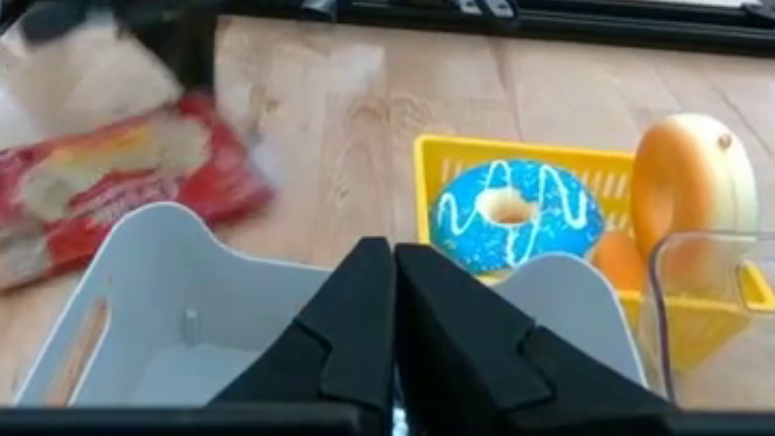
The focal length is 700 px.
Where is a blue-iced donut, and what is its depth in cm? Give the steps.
Location: (516, 209)
Edge pixels: (432, 227), (593, 199)
Apparent size = sqrt((593 - 432)**2 + (227 - 199)**2) = 163 px
Physical size ~ 7.6 cm
Depth = focal length * physical size / apparent size = 700 * 7.6 / 163 = 32.6 cm
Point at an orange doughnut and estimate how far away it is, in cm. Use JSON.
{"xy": [692, 166], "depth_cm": 29.9}
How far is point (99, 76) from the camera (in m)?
0.52
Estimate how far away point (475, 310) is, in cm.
7.8
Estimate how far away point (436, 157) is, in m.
0.38
